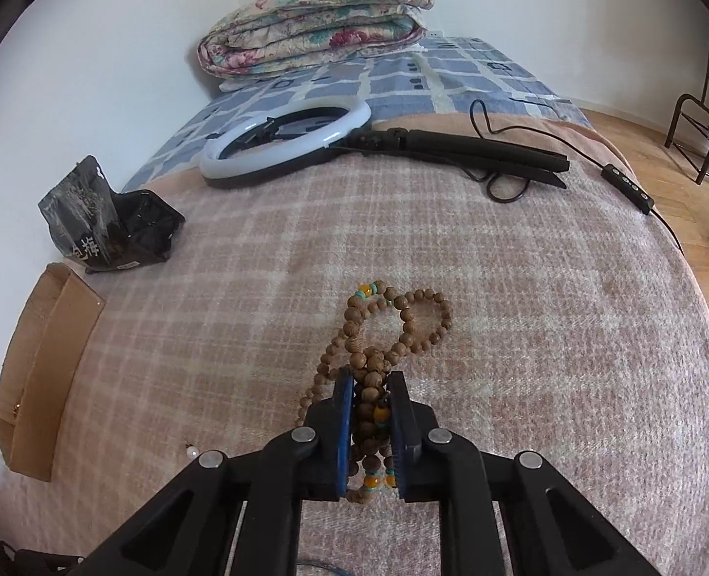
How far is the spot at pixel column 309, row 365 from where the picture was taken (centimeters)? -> The camera is 17.9 centimeters from the spot at pixel column 309, row 365.
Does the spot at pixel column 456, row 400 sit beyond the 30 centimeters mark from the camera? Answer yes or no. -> No
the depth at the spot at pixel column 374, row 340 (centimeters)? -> Depth: 18.0 centimeters.
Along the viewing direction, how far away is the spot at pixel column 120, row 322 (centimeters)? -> About 24.6 centimeters.
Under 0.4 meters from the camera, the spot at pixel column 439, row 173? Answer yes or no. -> Yes
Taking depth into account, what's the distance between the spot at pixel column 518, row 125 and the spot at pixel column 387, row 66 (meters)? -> Roughly 0.496 meters.
